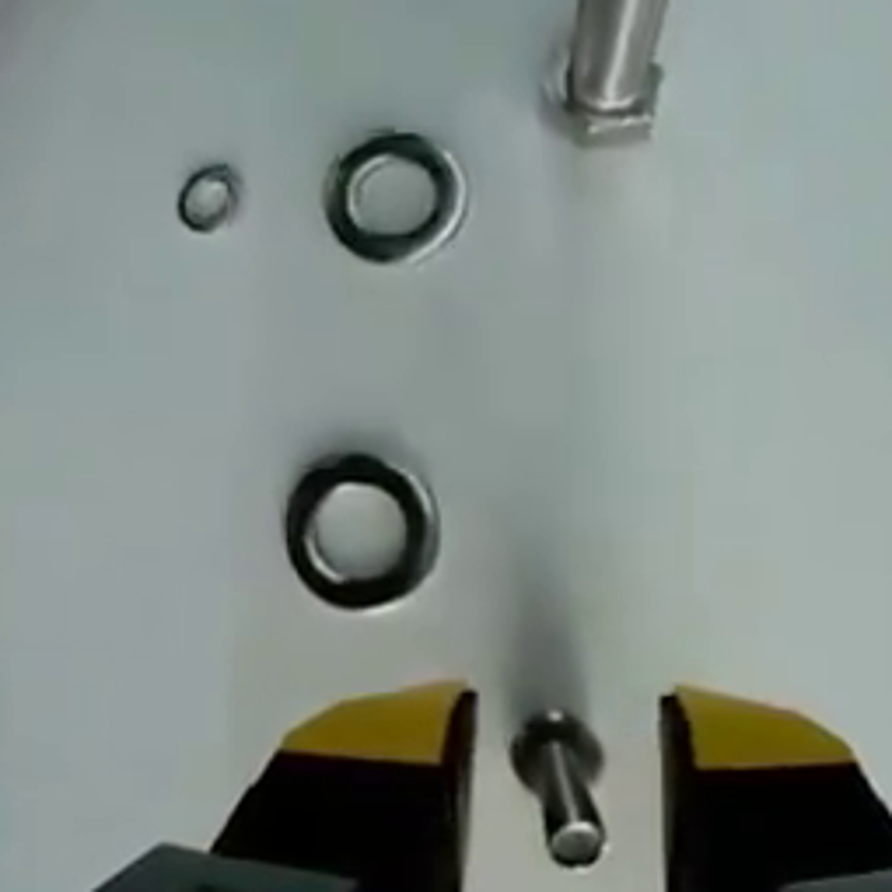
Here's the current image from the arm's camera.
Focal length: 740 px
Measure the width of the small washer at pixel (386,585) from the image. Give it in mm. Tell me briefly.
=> Somewhere near 35 millimeters.
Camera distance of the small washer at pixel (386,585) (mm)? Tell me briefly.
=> Roughly 156 millimeters.
